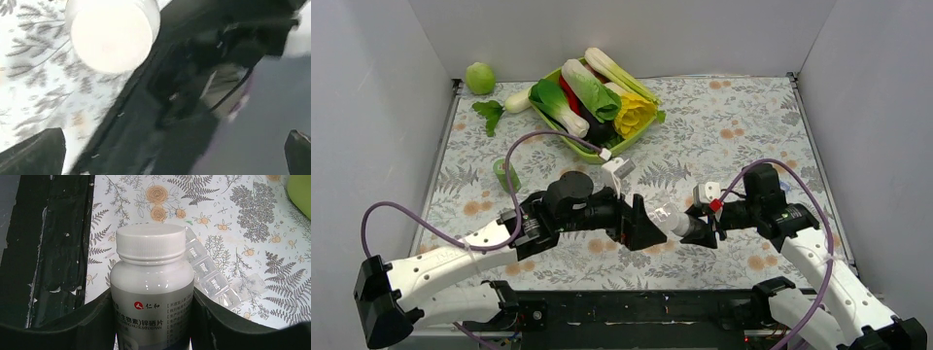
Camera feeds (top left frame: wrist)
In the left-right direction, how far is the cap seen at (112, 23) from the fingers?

Left: 3.0 centimeters.

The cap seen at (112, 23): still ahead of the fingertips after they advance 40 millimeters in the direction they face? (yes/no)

Yes.

